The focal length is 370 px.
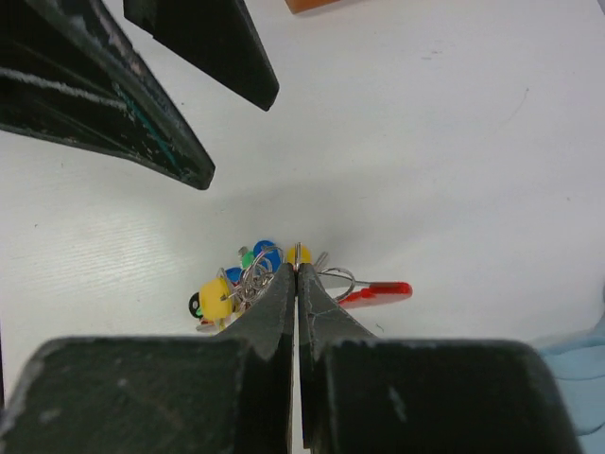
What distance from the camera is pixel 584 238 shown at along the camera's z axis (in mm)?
373

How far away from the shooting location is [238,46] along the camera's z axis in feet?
0.497

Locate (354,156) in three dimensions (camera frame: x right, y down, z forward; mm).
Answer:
(52, -71, 366)

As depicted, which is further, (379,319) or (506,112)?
(506,112)

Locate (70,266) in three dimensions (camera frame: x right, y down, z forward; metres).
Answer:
(-0.197, 0.032, 0.310)

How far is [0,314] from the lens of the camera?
0.296 metres

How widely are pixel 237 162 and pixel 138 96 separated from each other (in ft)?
0.810

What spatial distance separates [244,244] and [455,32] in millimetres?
341

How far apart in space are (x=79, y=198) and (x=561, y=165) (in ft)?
1.582

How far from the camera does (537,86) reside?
41.4cm

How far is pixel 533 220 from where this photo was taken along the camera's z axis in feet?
1.218

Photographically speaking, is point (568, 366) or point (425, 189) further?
point (425, 189)

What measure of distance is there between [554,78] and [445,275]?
277mm

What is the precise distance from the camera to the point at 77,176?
32.9 centimetres

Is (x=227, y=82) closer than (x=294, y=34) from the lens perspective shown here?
Yes

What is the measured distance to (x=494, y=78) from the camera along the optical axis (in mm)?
410

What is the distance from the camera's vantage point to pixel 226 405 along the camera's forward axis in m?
0.031
